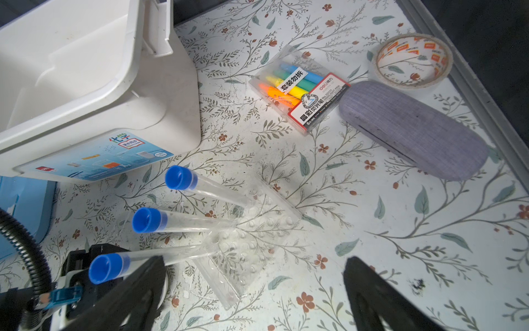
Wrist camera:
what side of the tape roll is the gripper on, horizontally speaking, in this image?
Left
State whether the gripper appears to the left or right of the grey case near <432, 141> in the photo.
Left
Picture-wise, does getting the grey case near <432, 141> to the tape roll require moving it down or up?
Up
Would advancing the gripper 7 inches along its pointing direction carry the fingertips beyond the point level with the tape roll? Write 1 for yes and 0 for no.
0
